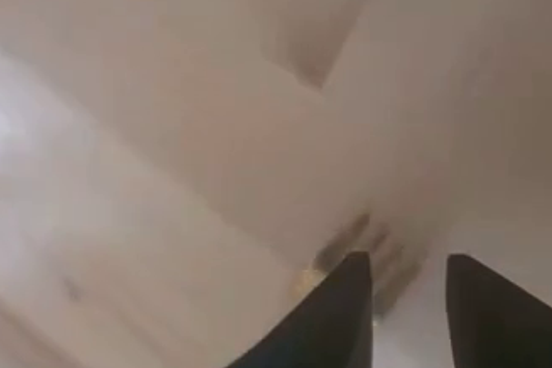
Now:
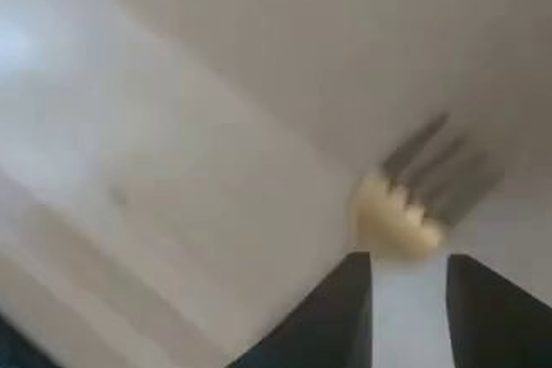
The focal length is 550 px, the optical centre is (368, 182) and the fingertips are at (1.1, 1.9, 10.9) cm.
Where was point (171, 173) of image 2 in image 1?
[116, 260]
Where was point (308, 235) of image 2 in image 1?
[250, 322]
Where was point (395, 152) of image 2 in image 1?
[328, 247]
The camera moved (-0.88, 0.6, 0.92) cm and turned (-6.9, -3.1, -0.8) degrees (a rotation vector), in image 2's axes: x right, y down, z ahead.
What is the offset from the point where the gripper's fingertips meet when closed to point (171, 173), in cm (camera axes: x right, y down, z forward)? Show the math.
Same point in image 1: (116, 260)
Lens distortion: small
With the camera's turn undone = (116, 260) rotated by (6.9, 3.1, 0.8) degrees = (153, 189)
Disparity in x = 153 - 171 = -18 px
Pixels from centre = 153 - 368 = -215 px
Depth = (focal length × move right - pixels from centre × move ahead) / disparity = (550 × (-0.88) - (-215) × 0.92) / (-18) = (-484 - (-197.8)) / (-18) = -286.2 / (-18) = 15.9 cm
Right of the camera = (x - centre x) × depth / focal length = (171 - 368) × 15.9 / 550 = -5.7 cm
Down from the camera = (y - centre y) × depth / focal length = (173 - 182) × 15.9 / 550 = -0.3 cm
Offset = (right, down, depth) - fingertips = (-5.7, -0.3, 15.9) - (1.1, 1.9, 10.9) = (-6.8, -2.2, 5.0) cm
Would closing now pinch that exact spot? no
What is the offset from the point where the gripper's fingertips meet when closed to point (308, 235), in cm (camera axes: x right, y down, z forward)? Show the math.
Same point in image 1: (250, 322)
Lens distortion: small
With the camera's turn undone = (250, 322) rotated by (6.9, 3.1, 0.8) degrees = (282, 251)
Disparity in x = 282 - 308 = -26 px
Pixels from centre = 282 - 368 = -86 px
Depth = (focal length × move right - pixels from centre × move ahead) / disparity = (550 × (-0.88) - (-86) × 0.92) / (-26) = (-484 - (-79.12)) / (-26) = -404.88 / (-26) = 15.6 cm
Right of the camera = (x - centre x) × depth / focal length = (308 - 368) × 15.6 / 550 = -1.7 cm
Down from the camera = (y - centre y) × depth / focal length = (235 - 182) × 15.6 / 550 = 1.5 cm
Offset = (right, down, depth) - fingertips = (-1.7, 1.5, 15.6) - (1.1, 1.9, 10.9) = (-2.8, -0.4, 4.7) cm
Would closing now pinch that exact spot? no
